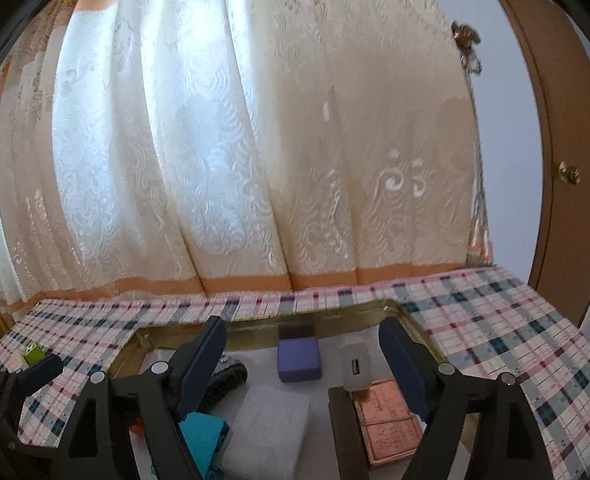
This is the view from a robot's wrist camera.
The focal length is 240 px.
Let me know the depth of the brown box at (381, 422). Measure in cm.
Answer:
12.2
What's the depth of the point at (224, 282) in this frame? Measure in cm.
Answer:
36.8
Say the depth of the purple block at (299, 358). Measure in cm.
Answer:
19.7
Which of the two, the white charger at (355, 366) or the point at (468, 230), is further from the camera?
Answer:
point at (468, 230)
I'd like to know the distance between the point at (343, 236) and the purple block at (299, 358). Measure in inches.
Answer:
7.3
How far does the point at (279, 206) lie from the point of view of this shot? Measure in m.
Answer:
0.327
